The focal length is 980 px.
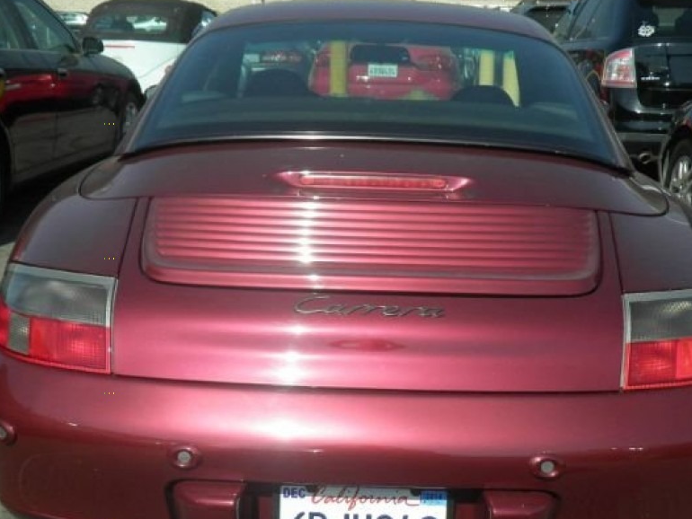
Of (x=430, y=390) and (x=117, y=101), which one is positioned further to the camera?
(x=117, y=101)

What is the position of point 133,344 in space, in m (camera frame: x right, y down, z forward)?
(-0.44, 0.18, 2.06)

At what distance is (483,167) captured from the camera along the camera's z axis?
2.41 m

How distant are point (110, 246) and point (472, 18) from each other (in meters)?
1.77

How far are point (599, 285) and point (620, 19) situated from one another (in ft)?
20.5

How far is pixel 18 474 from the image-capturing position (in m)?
2.15

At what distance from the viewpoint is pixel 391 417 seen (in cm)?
197

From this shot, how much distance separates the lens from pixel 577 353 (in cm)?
202

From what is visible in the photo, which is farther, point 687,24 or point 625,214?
point 687,24

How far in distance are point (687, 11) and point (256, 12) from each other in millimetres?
5216

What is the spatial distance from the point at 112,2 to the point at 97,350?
37.3ft

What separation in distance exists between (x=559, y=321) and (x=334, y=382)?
0.49 m

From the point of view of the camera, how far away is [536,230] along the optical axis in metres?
2.20

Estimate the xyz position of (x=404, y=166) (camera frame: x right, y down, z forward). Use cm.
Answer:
(14, -22, 237)

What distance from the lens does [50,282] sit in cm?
218

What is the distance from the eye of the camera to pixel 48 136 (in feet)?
21.4

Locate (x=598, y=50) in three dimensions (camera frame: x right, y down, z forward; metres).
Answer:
(2.03, -1.68, 7.88)

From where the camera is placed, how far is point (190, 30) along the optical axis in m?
11.8

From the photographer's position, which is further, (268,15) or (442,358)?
(268,15)

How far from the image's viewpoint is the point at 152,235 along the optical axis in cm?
221

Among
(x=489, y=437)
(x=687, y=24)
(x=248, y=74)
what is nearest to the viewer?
(x=489, y=437)

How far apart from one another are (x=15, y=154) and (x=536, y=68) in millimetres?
3925

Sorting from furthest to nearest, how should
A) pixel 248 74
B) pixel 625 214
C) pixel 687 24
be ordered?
pixel 687 24 → pixel 248 74 → pixel 625 214
